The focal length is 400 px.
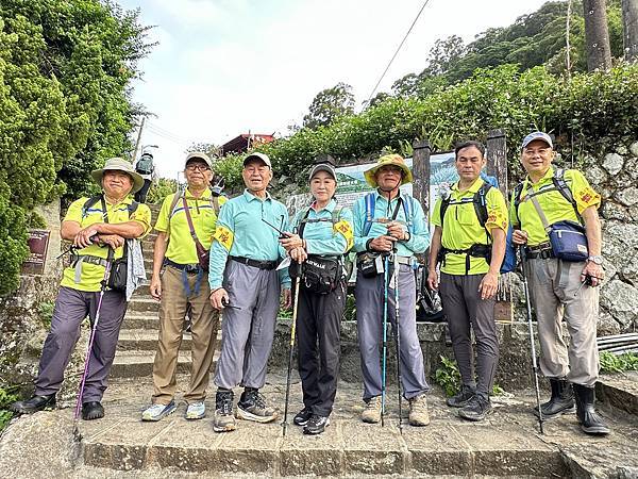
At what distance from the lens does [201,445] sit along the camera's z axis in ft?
9.43

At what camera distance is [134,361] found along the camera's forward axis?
4789 mm

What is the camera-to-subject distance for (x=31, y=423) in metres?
3.33

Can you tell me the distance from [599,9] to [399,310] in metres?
8.50

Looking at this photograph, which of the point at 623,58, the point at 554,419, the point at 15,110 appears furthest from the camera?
the point at 623,58

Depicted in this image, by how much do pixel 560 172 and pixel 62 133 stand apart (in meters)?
6.19

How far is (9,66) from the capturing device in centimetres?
512

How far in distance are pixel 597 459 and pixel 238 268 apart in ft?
9.55

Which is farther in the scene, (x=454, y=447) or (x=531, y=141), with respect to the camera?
(x=531, y=141)

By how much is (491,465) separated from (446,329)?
5.89 feet

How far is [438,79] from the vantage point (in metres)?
22.0

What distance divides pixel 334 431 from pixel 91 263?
8.50 ft

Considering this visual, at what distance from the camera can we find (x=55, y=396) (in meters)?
3.69

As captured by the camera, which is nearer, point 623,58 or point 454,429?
point 454,429

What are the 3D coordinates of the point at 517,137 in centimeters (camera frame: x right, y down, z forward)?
(280, -144, 562)

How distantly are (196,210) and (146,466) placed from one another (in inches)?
82.9

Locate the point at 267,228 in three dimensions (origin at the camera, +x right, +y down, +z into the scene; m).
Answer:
(-0.46, -0.10, 3.56)

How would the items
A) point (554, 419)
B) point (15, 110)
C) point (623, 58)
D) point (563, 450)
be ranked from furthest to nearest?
point (623, 58) > point (15, 110) > point (554, 419) > point (563, 450)

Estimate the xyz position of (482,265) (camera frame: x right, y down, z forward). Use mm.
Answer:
(1452, 232, 3539)

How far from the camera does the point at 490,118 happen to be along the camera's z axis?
581 centimetres

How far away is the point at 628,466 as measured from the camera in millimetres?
2441

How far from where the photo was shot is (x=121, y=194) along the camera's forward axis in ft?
12.8

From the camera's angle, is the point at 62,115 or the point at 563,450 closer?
the point at 563,450
